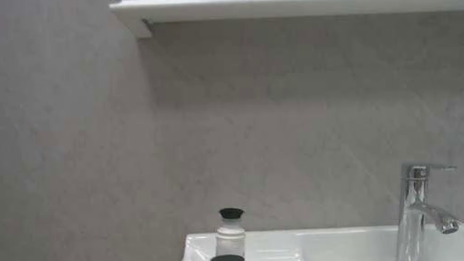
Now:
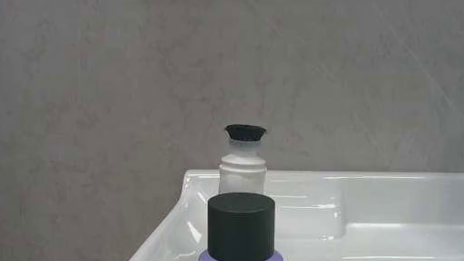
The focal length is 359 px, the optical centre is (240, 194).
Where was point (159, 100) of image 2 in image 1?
[166, 184]
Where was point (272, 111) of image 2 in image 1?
[248, 189]
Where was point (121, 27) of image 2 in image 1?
[137, 134]
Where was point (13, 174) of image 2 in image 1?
[49, 244]
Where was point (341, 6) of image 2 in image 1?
[291, 117]
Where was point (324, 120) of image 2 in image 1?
[286, 193]
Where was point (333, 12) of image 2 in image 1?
[286, 120]
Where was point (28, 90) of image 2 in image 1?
[66, 180]
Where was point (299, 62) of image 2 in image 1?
[265, 154]
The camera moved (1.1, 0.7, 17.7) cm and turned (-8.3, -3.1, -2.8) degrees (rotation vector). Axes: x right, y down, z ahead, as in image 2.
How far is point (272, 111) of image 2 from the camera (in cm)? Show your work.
Match in image 1: (248, 189)
Lens distortion: small
With the camera's turn undone = (248, 189) rotated by (8.3, 3.1, 2.8) degrees = (269, 137)
Parallax in y = 137 - 111 = 26 px
Pixels from centre = 137 - 194 = -57 px
Depth = (focal length × move down - pixels from centre × move ahead) / parallax = (359 × 0.7 - (-57) × 17.7) / 26 = (251.3 - (-1008.9)) / 26 = 1260.2 / 26 = 48.5 cm
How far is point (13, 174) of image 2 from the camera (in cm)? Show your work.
Match in image 1: (49, 244)
Lens distortion: small
With the camera's turn undone = (49, 244) rotated by (8.3, 3.1, 2.8) degrees = (74, 182)
Parallax in x = 74 - 13 = 61 px
Pixels from centre = 74 - 240 = -166 px
Depth = (focal length × move right - pixels from centre × move ahead) / parallax = (359 × 1.1 - (-166) × 17.7) / 61 = (394.9 - (-2938.2)) / 61 = 3333.1 / 61 = 54.6 cm
